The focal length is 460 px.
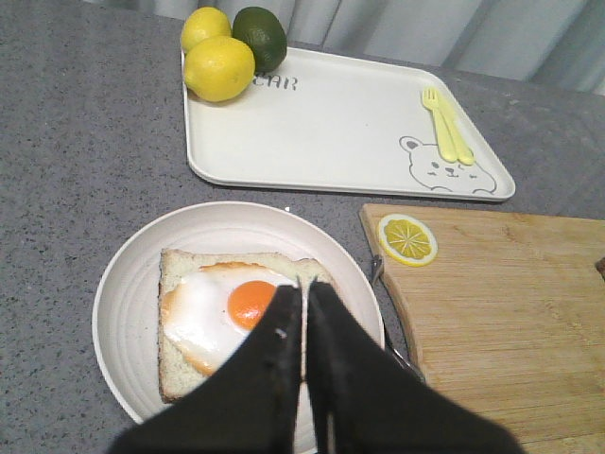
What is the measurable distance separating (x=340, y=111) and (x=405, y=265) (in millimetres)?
238

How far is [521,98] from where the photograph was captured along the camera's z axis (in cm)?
74.1

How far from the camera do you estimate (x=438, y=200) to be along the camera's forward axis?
50.2 cm

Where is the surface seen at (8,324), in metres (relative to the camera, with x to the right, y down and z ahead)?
(-0.184, 0.074, 0.292)

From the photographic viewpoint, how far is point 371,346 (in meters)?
0.09

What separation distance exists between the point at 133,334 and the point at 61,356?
1.67 inches

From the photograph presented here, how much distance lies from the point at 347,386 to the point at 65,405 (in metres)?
0.26

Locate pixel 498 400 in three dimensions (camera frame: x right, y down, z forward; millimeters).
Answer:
(141, 140, 337)

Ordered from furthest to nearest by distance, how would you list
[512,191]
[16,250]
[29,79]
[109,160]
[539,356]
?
[512,191] > [29,79] > [109,160] > [539,356] > [16,250]

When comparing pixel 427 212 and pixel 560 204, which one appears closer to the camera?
pixel 427 212

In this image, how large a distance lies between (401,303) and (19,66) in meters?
0.43

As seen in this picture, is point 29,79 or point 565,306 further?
point 29,79

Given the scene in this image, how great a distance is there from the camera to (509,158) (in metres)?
0.60

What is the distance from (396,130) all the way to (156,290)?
0.36 m

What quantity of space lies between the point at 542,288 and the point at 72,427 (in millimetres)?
389

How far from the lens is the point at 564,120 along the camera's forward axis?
2.384 ft

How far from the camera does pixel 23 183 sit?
1.207 ft

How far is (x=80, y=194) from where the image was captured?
37.5 centimetres

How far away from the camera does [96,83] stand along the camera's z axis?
18.72 inches

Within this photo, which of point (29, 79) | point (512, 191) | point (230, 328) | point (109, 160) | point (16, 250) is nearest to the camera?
point (230, 328)

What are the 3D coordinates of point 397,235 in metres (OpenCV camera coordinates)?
(0.085, 0.027, 0.418)

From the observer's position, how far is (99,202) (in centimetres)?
37.5

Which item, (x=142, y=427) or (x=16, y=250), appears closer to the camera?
(x=142, y=427)
